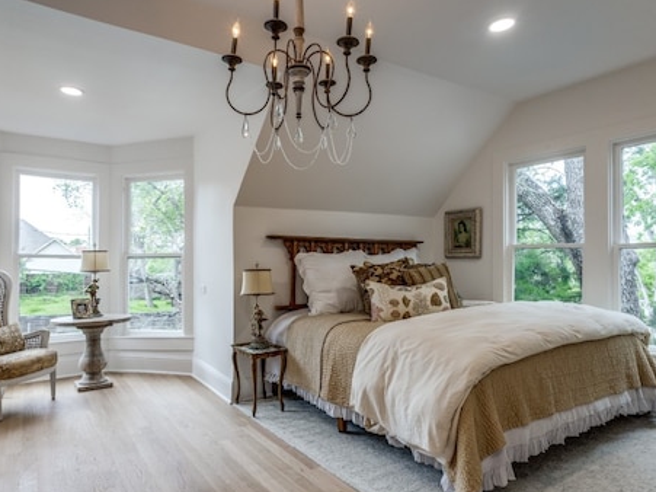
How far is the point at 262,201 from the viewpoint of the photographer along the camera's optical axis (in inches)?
147

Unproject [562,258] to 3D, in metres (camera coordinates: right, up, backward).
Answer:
(2.19, -0.13, -4.11)

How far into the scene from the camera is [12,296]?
4.05 metres

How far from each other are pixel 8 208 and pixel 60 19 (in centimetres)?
272

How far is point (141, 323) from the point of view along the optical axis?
178 inches

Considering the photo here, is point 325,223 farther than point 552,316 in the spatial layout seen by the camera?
Yes

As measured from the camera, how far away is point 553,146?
4080mm

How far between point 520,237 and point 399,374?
2782 mm

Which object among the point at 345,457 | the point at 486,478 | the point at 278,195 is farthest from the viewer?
the point at 278,195

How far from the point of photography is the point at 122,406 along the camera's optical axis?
3344 mm

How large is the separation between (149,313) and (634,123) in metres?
4.86

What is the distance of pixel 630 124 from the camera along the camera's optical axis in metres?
3.63

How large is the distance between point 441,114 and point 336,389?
2644 mm

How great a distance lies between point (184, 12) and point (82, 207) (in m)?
2.92

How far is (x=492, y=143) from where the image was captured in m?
4.57

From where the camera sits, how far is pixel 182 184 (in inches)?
179

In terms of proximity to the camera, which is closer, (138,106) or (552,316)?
(552,316)

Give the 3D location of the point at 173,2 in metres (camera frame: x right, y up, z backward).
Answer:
(-0.89, 1.39, -2.44)

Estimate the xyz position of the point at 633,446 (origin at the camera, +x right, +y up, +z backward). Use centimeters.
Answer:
(192, -127, -273)

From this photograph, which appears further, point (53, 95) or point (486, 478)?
point (53, 95)

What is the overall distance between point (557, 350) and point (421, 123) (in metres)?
2.31

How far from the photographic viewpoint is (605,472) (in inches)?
93.5

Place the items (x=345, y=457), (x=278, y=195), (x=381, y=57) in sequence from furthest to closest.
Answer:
(x=278, y=195) > (x=381, y=57) > (x=345, y=457)
